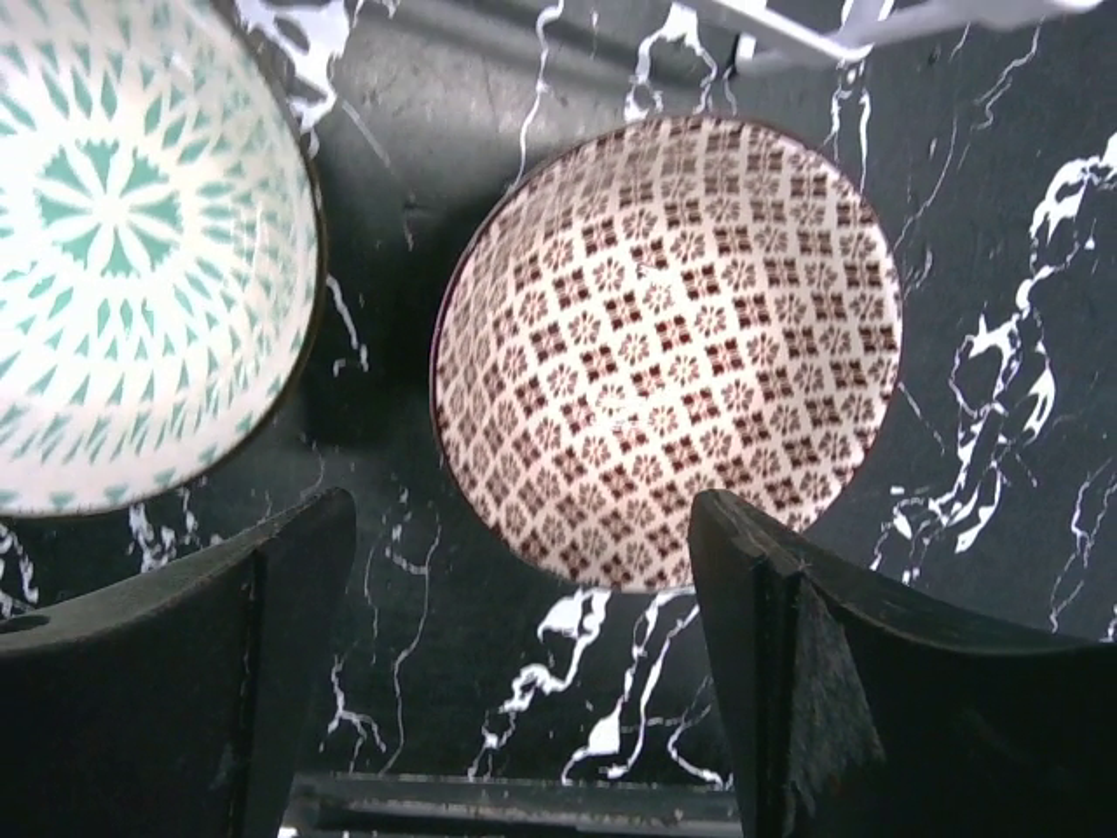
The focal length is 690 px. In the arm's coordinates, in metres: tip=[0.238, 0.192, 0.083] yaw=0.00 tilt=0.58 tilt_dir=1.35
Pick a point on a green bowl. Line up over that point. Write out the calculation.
Green bowl: at (123, 245)
Where the gripper would land: (508, 455)
Error right in the image ≈ -0.094 m
Error up in the image ≈ 0.051 m
Image right, in the arm's axes = (cos(yaw), sin(yaw)) = (cos(0.00), sin(0.00)) = (1.000, 0.000)
Image up, in the arm's axes = (-sin(yaw), cos(yaw)) = (0.000, 1.000)
Move = error right * image right + error up * image up = -0.094 * (1.000, 0.000) + 0.051 * (0.000, 1.000) = (-0.094, 0.051) m
Goal = tip + move = (0.238, 0.192) + (-0.094, 0.051) = (0.144, 0.243) m
Length of the move = sqrt((-0.094)^2 + 0.051^2) = 0.107 m
Already lined up (within 0.02 m)? 0.107 >= 0.02, so no
